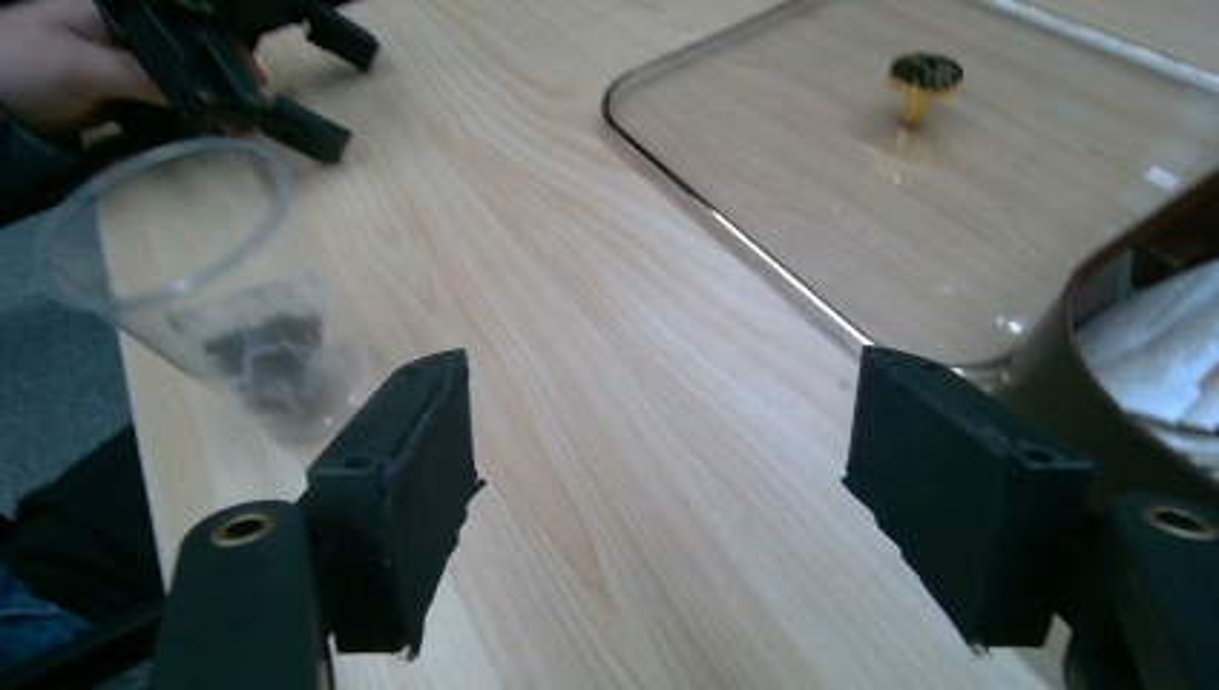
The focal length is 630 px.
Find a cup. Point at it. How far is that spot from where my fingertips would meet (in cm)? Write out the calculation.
Where the fingertips would meet: pixel (657, 381), depth: about 11.2 cm
Cup: pixel (171, 251), depth: about 20.9 cm
Ahead = object depth - fingertip depth = 20.9 - 11.2 = 9.7 cm
Right of the fingertips: about -15.6 cm
Down from the fingertips: about -3.8 cm
Straight-line distance = sqrt(ahead^2 + right^2 + down^2) = sqrt(9.7^2 + (-15.6)^2 + (-3.8)^2) = 18.8 cm
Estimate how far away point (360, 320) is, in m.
0.270
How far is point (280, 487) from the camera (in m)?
0.225
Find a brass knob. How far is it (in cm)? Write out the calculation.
Pixel: (924, 73)
Opposite edges: (898, 58), (936, 98)
Apparent span = sqrt((936 - 898)^2 + (98 - 58)^2) = 55 px
Physical span: about 2.7 cm
Depth = focal length * physical span / apparent span = 630 * 2.7 / 55 = 30.9 cm
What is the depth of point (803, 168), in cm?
30.1
